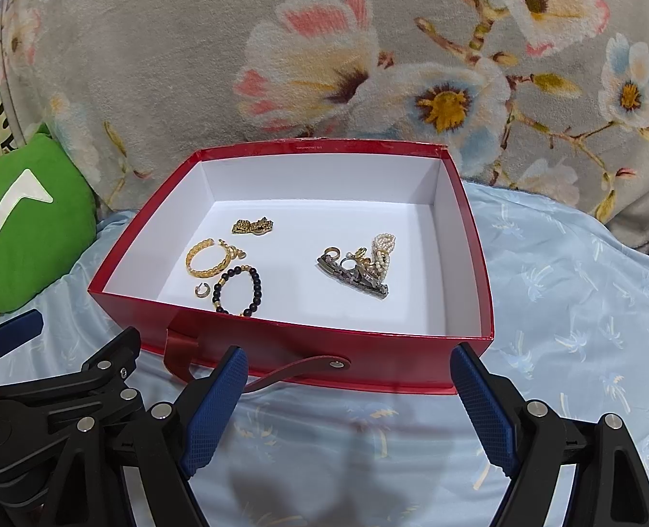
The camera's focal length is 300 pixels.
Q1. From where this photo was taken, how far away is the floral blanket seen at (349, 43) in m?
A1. 0.267

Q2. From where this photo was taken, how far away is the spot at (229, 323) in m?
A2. 0.183

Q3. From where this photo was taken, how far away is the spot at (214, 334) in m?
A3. 0.199

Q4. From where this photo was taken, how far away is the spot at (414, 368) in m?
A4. 0.189

